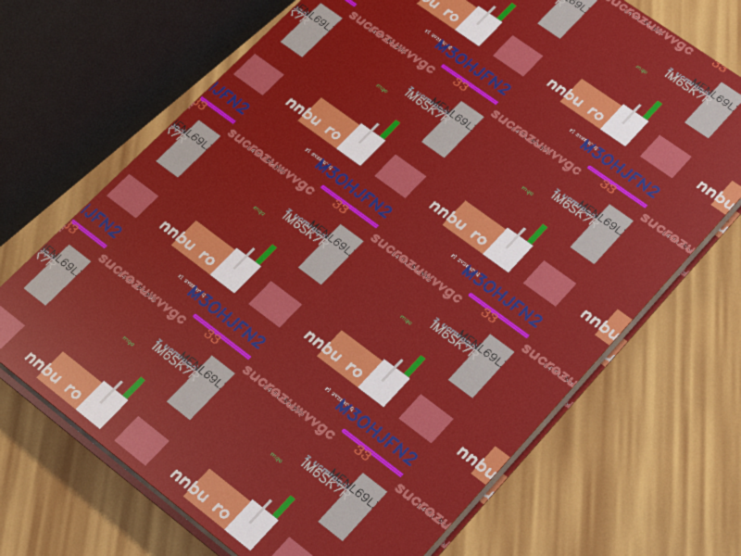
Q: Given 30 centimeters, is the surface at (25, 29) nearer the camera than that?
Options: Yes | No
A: No
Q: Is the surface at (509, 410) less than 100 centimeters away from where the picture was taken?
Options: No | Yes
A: Yes
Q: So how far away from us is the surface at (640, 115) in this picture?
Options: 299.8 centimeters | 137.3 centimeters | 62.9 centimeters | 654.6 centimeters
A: 62.9 centimeters
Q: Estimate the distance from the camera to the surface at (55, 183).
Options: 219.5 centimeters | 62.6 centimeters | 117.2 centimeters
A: 62.6 centimeters
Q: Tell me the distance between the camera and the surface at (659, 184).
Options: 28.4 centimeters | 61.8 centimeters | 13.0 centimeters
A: 61.8 centimeters
